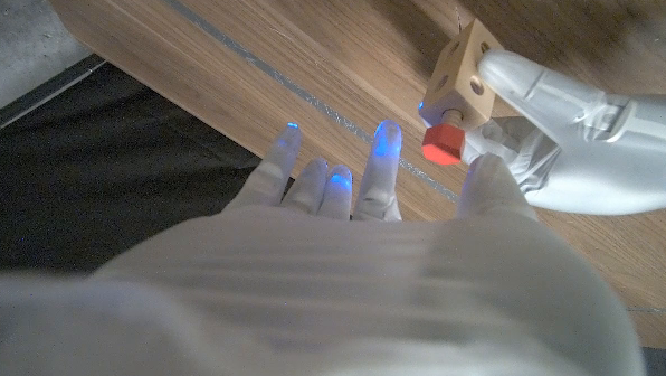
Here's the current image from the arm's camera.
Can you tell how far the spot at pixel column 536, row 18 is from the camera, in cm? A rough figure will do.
22 cm
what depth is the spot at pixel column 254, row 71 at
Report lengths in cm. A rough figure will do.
41 cm
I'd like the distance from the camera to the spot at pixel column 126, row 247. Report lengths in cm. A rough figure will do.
47 cm
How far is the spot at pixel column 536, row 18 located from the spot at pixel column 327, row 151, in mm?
338 mm
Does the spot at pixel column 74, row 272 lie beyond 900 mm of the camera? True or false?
False
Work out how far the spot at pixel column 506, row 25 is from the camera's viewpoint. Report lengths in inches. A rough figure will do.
9 in
